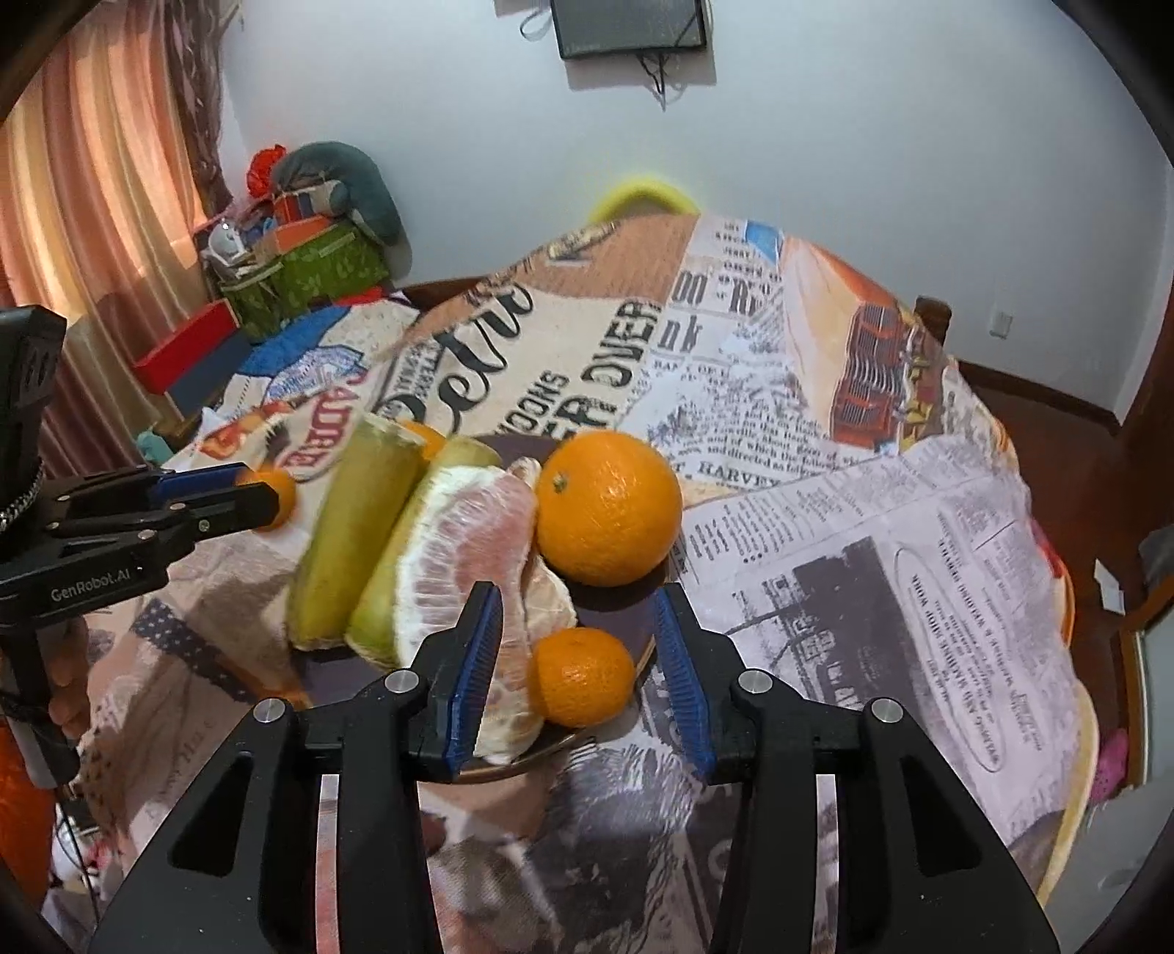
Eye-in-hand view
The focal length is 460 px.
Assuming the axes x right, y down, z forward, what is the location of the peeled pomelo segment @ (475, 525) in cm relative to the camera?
-3.8, 1.5, 17.1

